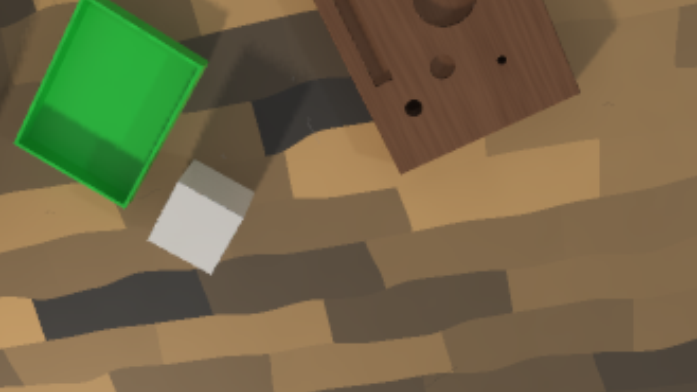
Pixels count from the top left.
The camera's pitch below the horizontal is 70°.
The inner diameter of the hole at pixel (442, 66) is 0.4 in.
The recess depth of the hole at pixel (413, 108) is 0.5 in.
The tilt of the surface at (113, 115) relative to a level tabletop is 0°.
